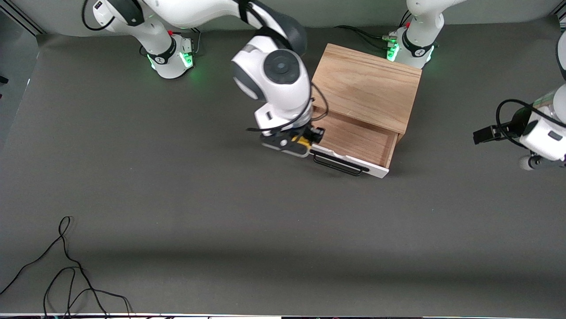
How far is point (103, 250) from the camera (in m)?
1.018
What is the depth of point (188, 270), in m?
0.987
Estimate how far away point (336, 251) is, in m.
0.989
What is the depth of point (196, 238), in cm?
102.4
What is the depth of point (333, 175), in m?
1.082
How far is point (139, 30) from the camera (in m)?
1.007
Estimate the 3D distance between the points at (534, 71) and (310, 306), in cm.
130.9
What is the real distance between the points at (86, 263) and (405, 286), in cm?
109.1
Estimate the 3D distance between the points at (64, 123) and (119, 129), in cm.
24.8
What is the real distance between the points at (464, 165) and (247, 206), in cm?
81.9
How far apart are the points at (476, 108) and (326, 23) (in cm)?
73.2
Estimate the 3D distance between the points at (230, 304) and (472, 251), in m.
0.826
